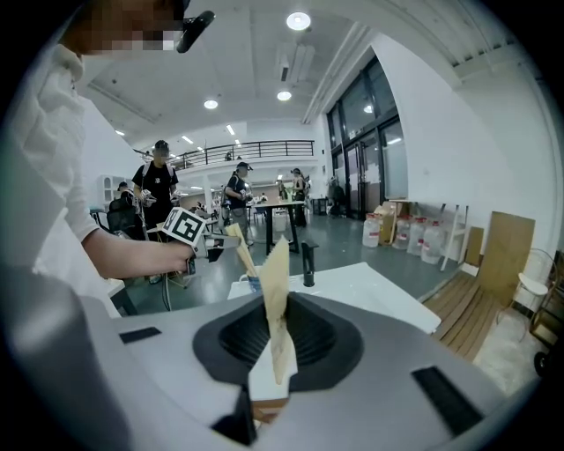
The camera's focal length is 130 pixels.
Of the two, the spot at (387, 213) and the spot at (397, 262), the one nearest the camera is the spot at (397, 262).
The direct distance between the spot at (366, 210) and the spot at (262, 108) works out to six hundred seven centimetres.
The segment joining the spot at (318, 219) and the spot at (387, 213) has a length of two hundred fifty-nine centimetres.
